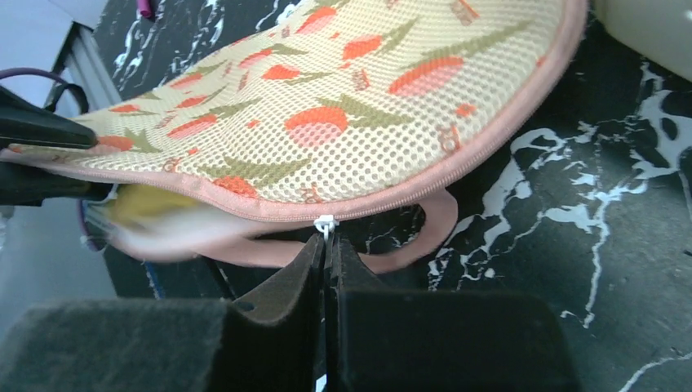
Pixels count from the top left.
Q: Depth reading at the surface at (438, 242) (cm)?
A: Roughly 18.8 cm.
Q: Checking: how far is the surface at (535, 30) from the surface at (206, 289) (cm)?
A: Roughly 28.0 cm.
Q: Let me check the distance from the surface at (465, 358) to the surface at (545, 259). Measure in cm.
A: Roughly 15.4 cm.
